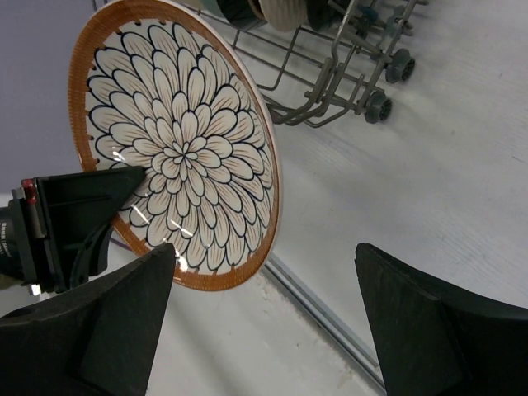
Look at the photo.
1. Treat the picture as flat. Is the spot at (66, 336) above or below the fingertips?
below
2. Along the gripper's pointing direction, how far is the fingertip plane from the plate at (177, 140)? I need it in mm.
126
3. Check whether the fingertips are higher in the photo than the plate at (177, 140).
no
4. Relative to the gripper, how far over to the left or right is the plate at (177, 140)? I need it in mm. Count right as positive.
-69
